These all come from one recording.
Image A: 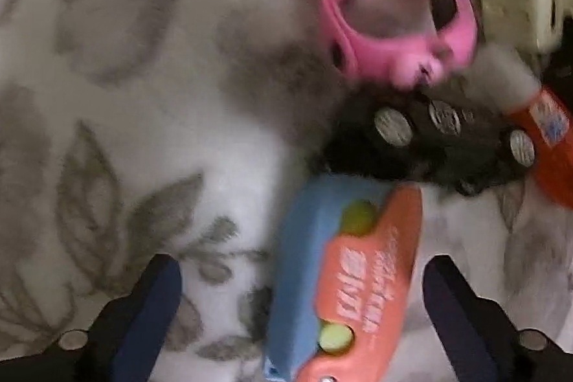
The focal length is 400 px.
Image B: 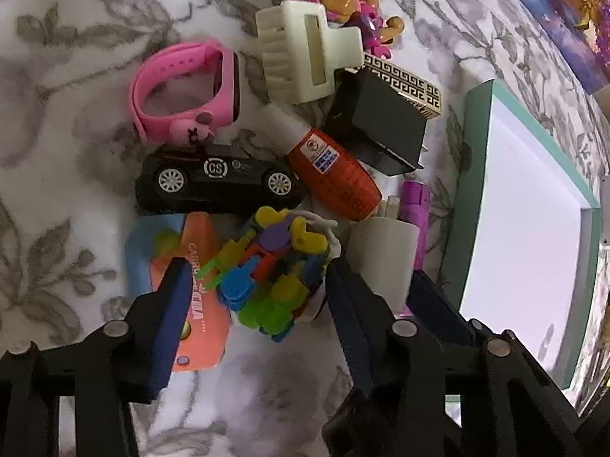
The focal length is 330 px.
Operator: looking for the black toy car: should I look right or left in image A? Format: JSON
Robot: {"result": "right"}
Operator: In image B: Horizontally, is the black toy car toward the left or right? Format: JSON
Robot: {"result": "left"}
